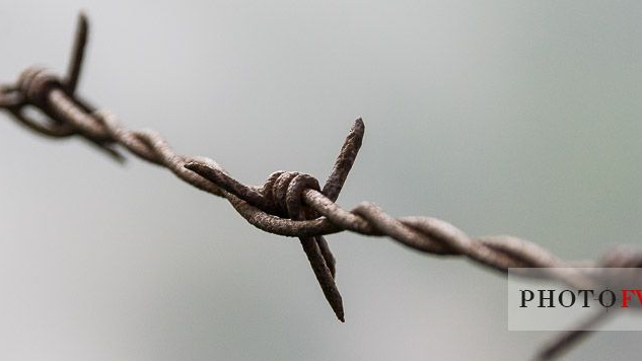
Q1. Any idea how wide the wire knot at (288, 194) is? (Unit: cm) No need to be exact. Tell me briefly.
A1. 1 cm wide.

